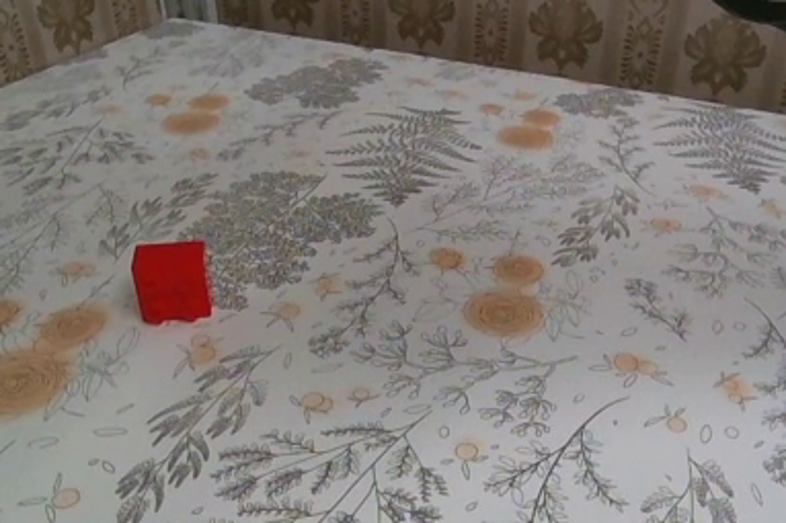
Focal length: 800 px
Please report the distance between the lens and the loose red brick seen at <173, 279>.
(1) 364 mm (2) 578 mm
1
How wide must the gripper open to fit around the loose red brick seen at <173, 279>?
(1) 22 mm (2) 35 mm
2
